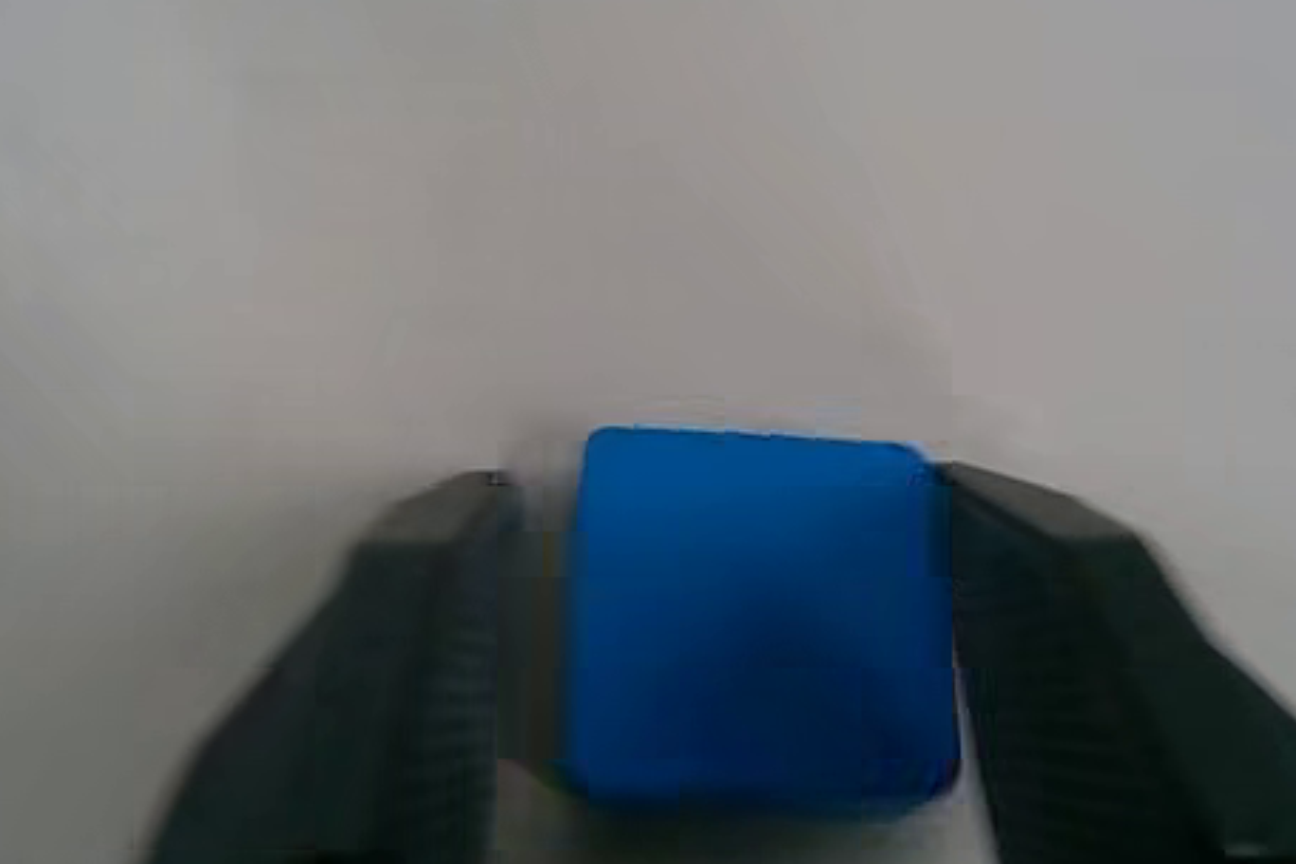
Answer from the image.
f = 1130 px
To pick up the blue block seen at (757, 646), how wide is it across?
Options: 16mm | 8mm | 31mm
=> 31mm
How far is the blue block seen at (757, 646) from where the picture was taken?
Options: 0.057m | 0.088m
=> 0.088m
